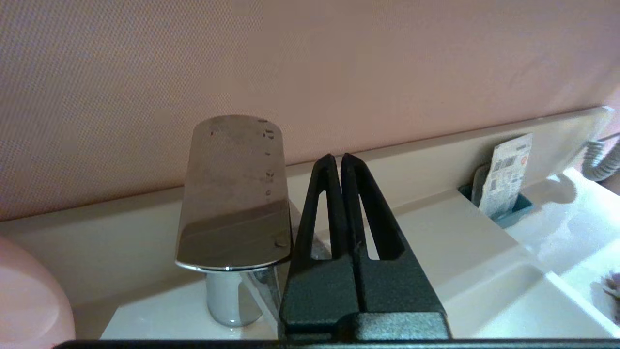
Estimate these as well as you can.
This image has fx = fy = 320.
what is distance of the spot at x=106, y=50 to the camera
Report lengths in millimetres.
It's 149 millimetres away.
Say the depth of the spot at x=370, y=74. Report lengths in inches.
The depth is 9.1 inches.
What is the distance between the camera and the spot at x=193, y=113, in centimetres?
That's 18.8 centimetres.
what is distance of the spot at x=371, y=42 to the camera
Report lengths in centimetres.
It's 21.5 centimetres away.
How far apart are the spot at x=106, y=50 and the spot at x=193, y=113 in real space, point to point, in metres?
Around 0.053 metres, point to point.
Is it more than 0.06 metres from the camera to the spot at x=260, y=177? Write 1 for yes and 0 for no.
1
